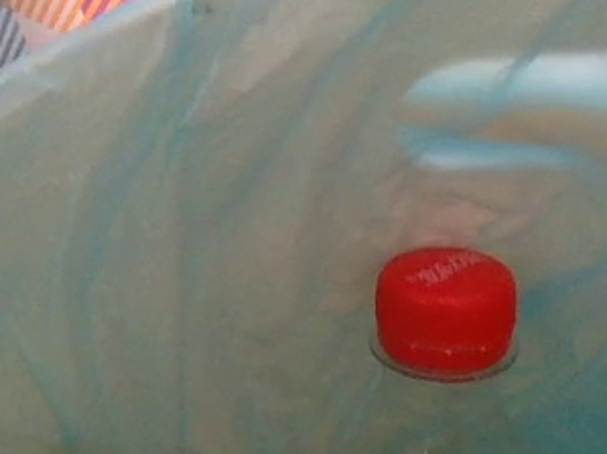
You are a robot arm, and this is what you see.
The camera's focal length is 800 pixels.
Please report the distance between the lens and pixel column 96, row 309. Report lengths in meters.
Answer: 0.138 meters
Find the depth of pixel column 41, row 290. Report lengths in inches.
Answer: 5.0 inches
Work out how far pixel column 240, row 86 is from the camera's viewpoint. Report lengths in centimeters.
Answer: 13.5 centimeters
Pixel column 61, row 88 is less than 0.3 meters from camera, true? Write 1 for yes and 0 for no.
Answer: 1
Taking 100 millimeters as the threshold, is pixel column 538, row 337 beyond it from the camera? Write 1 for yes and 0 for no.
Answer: 1
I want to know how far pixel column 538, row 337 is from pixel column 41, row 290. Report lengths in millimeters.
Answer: 114 millimeters
